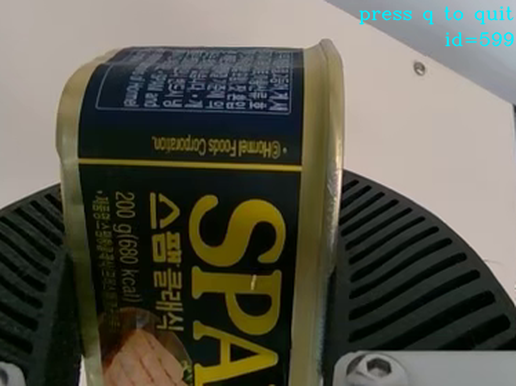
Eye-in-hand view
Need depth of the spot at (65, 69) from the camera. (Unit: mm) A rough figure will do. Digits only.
280
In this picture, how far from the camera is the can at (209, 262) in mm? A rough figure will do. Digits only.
97
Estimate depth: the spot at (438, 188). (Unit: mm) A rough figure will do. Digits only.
456
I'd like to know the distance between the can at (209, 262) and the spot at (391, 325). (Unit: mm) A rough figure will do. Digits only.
33
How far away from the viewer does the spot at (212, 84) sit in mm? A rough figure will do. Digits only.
93
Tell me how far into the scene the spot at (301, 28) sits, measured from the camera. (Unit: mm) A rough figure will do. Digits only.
397
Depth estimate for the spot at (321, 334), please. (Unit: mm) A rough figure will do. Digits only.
100
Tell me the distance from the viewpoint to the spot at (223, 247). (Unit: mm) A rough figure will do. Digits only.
96
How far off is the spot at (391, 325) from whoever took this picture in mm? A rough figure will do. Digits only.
84
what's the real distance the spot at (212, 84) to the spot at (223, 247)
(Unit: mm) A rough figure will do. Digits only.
29
